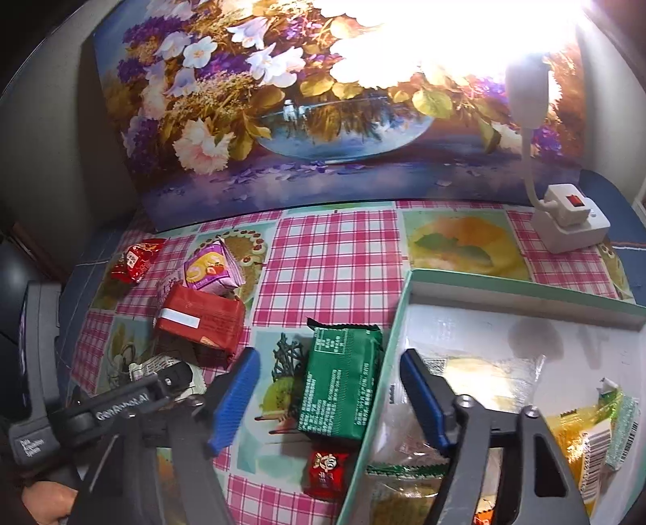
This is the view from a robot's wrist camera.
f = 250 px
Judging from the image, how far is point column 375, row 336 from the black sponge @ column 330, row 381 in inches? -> This photo doesn't show any black sponge.
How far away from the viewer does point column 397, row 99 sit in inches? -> 6.6 inches
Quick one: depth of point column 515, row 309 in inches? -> 5.9 inches
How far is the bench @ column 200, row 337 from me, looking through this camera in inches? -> The camera can't see the bench from here.
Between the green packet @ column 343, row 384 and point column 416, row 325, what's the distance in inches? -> 2.7 inches
